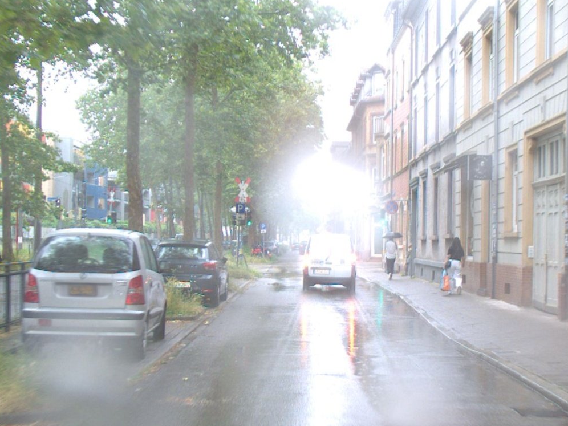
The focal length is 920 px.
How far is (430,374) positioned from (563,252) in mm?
8309

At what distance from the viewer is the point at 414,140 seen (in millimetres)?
40301

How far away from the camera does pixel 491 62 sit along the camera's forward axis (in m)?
24.8

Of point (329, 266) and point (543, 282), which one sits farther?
point (329, 266)

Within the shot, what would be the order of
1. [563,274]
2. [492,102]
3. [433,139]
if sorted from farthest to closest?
[433,139]
[492,102]
[563,274]

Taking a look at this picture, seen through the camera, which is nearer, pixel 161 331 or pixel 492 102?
pixel 161 331

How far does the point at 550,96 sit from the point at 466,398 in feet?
35.3

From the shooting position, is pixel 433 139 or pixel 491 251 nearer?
pixel 491 251

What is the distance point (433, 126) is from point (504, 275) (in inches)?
539

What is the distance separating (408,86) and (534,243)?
23.3 meters

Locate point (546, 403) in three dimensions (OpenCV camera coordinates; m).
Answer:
(2.56, 1.77, 8.85)

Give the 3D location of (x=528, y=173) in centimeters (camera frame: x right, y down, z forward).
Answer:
(542, -85, 2022)

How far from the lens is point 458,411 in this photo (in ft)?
27.3

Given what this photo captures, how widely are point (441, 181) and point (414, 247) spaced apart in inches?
235

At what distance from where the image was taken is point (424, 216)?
121ft

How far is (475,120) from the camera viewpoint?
2611cm

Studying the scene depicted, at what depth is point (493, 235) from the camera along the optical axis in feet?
80.9

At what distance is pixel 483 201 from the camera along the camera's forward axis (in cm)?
2490

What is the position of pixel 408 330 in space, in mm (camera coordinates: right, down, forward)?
(5205, 4681, 38119)

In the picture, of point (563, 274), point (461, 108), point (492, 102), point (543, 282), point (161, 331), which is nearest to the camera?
point (161, 331)

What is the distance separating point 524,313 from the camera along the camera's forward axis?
1850 centimetres

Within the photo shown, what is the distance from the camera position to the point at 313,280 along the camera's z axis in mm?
29345

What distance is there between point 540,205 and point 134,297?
1149 cm
